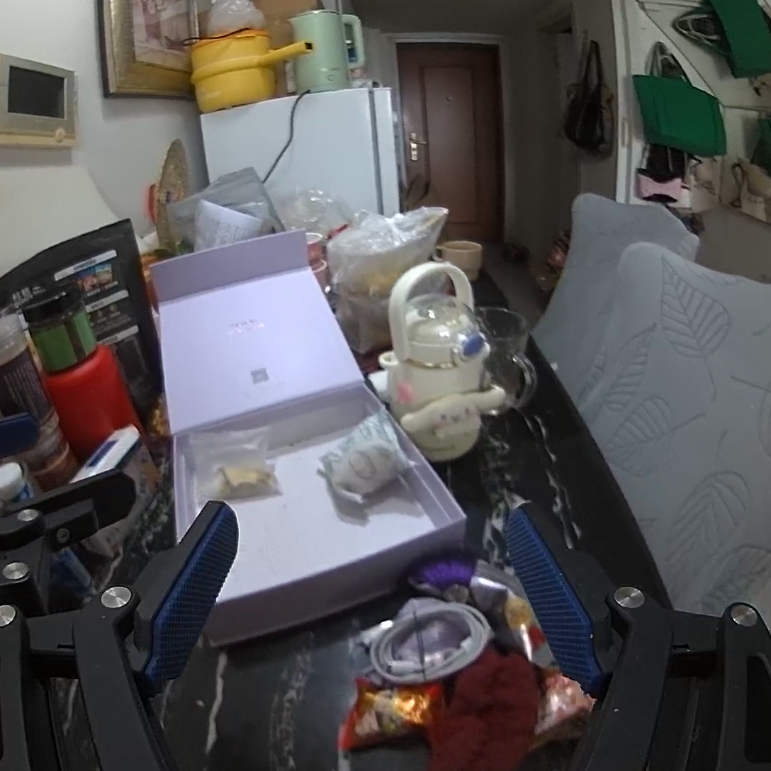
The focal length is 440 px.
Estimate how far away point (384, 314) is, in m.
0.627
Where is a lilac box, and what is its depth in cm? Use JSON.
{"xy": [254, 347], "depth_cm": 50.4}
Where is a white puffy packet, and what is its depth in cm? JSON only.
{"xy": [368, 459], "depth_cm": 38.7}
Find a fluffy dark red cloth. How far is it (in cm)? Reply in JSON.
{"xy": [482, 737], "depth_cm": 17.5}
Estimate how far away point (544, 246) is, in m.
3.053
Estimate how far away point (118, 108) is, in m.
0.679
